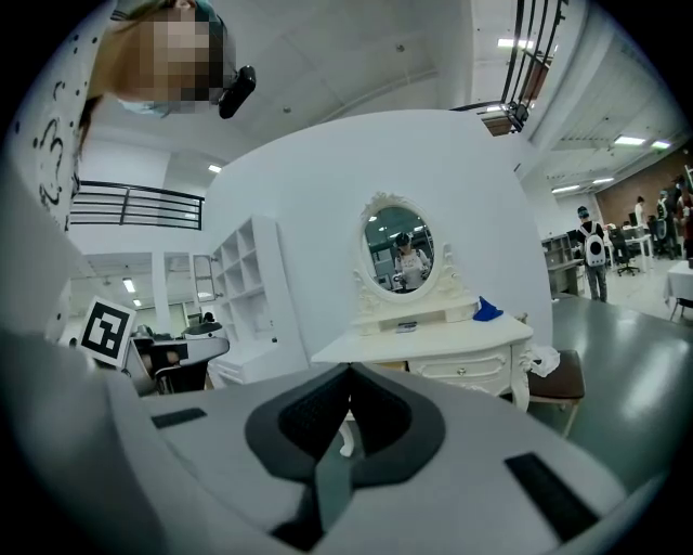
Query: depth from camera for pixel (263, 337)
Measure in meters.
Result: 1.619
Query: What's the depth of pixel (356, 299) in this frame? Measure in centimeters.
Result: 113.5
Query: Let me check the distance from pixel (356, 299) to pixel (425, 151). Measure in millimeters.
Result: 1116
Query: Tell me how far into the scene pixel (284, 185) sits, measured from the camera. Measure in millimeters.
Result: 1420
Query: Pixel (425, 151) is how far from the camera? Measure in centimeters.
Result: 85.2
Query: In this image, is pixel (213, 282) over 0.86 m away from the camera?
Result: Yes
